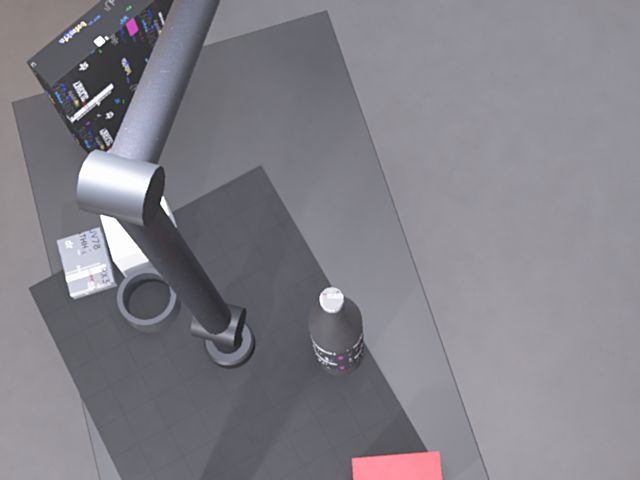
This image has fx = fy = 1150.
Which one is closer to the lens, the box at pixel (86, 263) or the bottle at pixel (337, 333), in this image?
The bottle
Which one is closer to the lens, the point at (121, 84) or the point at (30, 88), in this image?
The point at (121, 84)
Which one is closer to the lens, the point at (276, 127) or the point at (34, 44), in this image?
The point at (276, 127)
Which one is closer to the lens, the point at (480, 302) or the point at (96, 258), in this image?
The point at (96, 258)
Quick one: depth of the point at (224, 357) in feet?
5.8 ft
